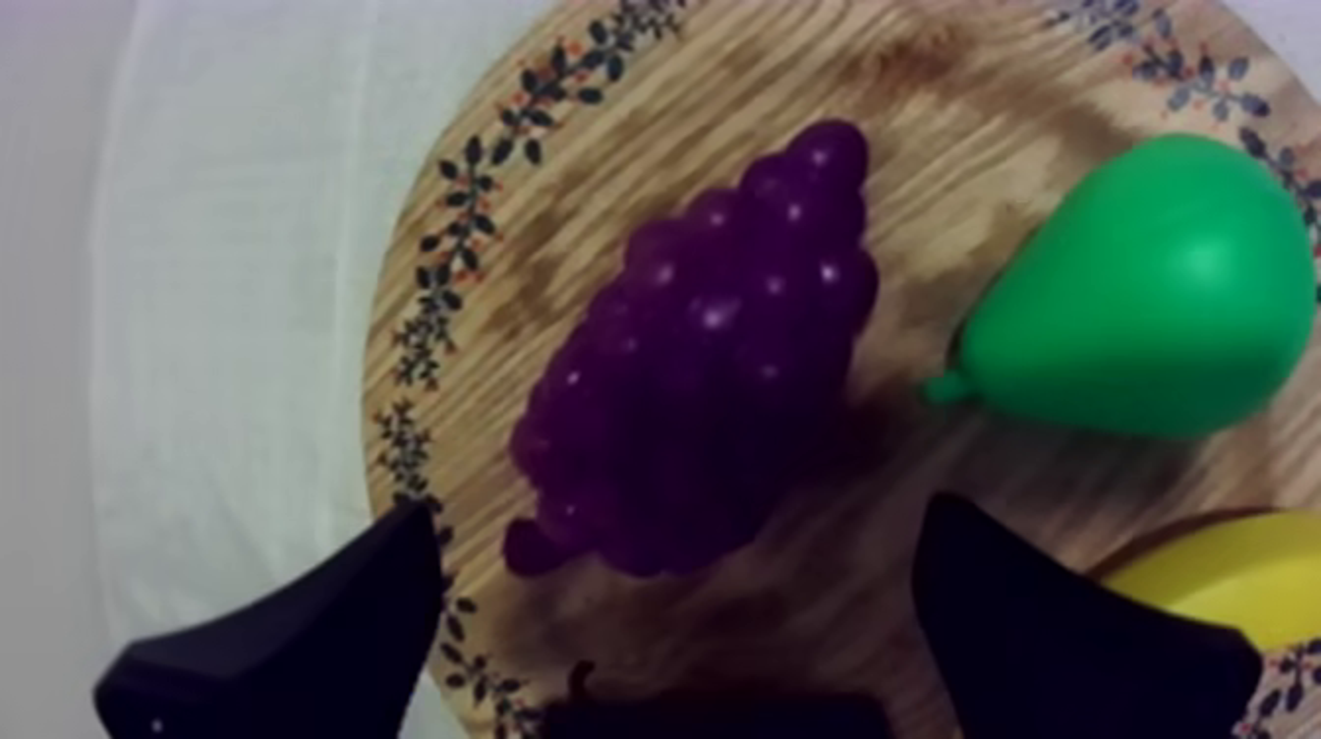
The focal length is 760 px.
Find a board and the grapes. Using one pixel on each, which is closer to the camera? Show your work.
Board: pixel (946, 120), depth: about 18.5 cm
Grapes: pixel (698, 354), depth: about 16.3 cm
Compare the depths: 16.3 < 18.5
Closer to the camera: grapes
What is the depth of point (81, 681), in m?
0.341
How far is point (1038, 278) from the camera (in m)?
0.143
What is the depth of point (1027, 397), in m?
0.155
